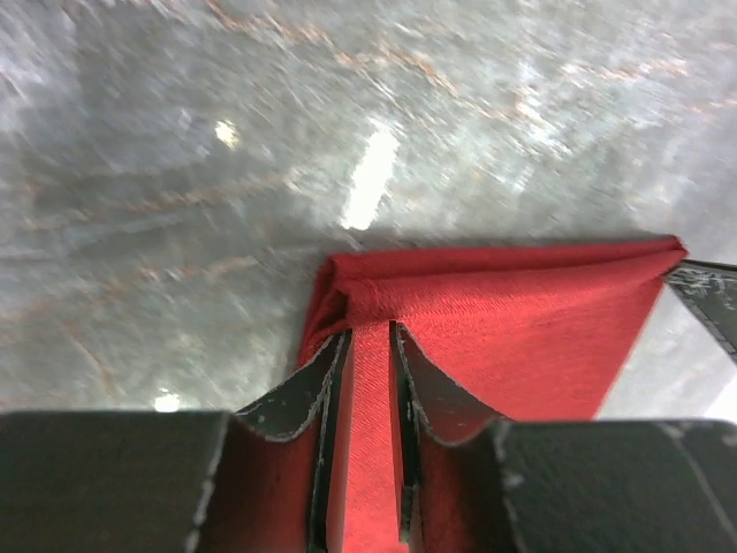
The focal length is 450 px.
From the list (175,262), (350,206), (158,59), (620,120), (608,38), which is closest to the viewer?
(158,59)

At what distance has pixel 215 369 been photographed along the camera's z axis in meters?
0.138

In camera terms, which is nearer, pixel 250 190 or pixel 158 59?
pixel 158 59

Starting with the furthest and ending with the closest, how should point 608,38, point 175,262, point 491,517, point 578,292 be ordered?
point 578,292
point 608,38
point 175,262
point 491,517

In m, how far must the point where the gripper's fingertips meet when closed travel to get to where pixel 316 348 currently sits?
0.019

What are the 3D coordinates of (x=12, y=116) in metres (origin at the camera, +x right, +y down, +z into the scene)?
(-0.068, -0.030, 0.084)

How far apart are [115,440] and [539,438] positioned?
0.105 ft

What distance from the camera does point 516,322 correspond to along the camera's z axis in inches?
8.13

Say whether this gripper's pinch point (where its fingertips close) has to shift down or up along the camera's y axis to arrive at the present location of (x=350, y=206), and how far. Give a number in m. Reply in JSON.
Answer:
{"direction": "up", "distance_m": 0.040}

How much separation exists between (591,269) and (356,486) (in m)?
0.153

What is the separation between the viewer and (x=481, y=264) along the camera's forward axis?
6.97 inches

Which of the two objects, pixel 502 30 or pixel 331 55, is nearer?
pixel 331 55

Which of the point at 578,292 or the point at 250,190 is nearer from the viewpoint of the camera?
the point at 250,190

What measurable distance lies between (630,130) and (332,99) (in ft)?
0.473

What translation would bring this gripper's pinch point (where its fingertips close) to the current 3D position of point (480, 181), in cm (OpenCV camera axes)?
(3.9, -5.3, 1.0)

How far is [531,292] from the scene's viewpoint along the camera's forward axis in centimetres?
19.3

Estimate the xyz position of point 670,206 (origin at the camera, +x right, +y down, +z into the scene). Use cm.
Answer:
(16.5, -4.0, 25.0)

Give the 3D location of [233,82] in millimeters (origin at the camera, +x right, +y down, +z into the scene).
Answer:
(-32, -44, 101)

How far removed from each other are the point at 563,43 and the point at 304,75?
0.304ft

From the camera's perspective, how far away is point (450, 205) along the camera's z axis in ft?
0.514

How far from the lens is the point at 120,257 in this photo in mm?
106

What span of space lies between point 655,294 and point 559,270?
0.386 feet

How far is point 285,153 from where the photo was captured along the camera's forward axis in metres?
0.116

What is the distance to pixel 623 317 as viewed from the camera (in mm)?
274

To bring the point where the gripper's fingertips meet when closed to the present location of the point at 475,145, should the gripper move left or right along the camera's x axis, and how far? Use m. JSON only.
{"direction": "right", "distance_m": 0.035}

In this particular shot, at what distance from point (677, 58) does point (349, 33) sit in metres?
0.155

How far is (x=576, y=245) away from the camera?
0.700 feet
